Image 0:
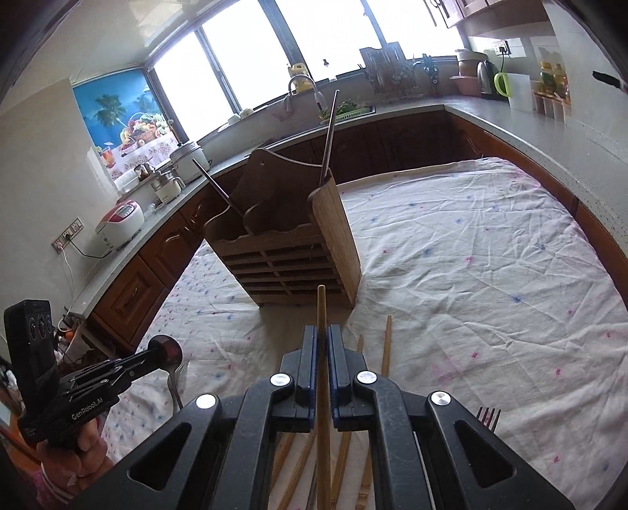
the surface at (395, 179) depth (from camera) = 0.456 metres
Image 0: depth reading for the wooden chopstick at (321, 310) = 0.142 metres
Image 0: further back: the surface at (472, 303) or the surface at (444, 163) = the surface at (444, 163)
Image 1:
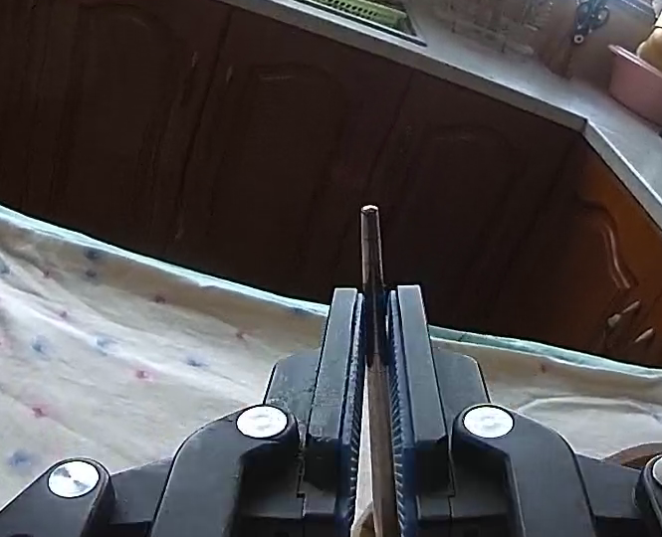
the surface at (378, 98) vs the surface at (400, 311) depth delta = 0.983 metres
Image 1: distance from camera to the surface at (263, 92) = 1.099 metres
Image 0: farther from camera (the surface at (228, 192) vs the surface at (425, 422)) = the surface at (228, 192)
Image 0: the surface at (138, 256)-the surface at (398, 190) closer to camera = the surface at (398, 190)
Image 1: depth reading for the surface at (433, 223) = 1.246 metres
